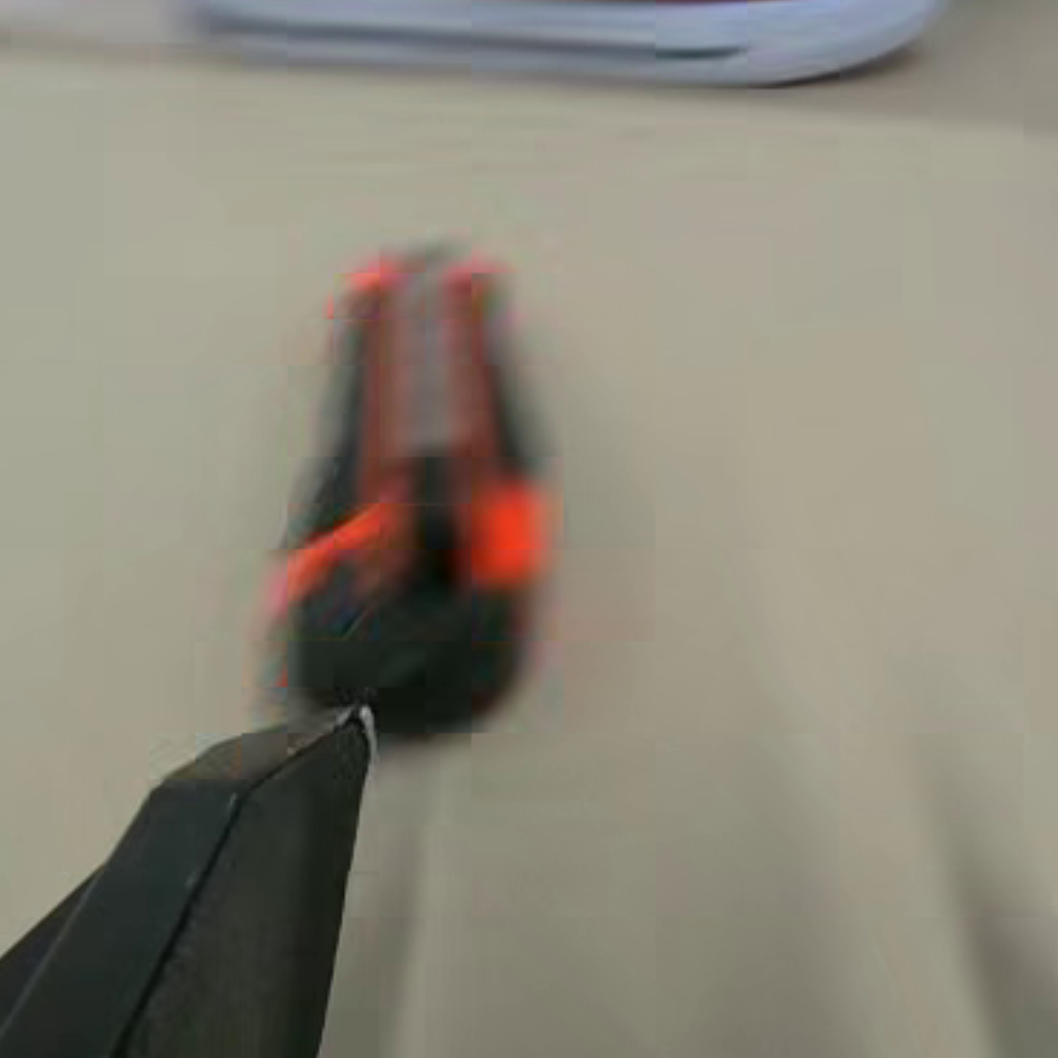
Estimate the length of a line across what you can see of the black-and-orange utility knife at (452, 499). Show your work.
True span ≈ 3.9 cm
Edge pixels: (316, 469), (560, 524)
Span in pixels = √((560 - 316)² + (524 - 469)²) = 250 px
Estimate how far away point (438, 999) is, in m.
0.125
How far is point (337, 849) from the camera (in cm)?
9.7
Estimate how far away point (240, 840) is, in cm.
7.2
